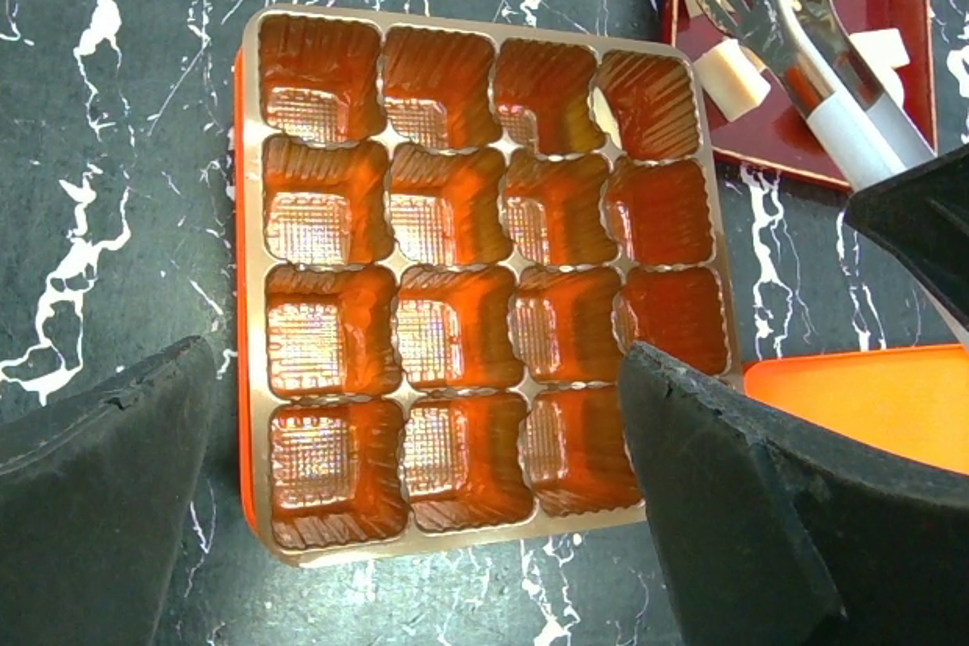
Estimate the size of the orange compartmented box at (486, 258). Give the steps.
True span ≈ 17.7 cm
Edge pixels: (482, 23), (491, 539)
Span in the image = √((491 − 482)² + (539 − 23)²) = 516 px
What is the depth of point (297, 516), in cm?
23.2
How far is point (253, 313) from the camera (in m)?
0.21
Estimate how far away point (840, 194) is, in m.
0.36
